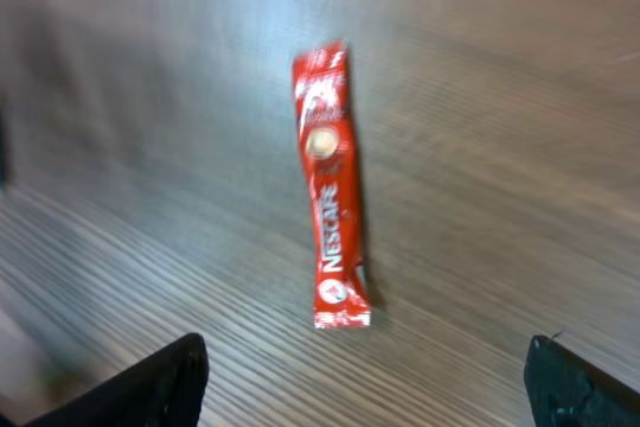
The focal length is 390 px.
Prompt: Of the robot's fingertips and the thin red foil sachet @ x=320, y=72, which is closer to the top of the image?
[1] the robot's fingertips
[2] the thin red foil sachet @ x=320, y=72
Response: 2

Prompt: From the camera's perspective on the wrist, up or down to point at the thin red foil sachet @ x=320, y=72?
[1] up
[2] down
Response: 1

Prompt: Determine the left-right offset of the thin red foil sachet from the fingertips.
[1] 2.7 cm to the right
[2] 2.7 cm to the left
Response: 2

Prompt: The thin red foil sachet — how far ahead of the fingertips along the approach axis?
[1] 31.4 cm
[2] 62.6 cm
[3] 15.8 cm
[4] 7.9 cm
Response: 3

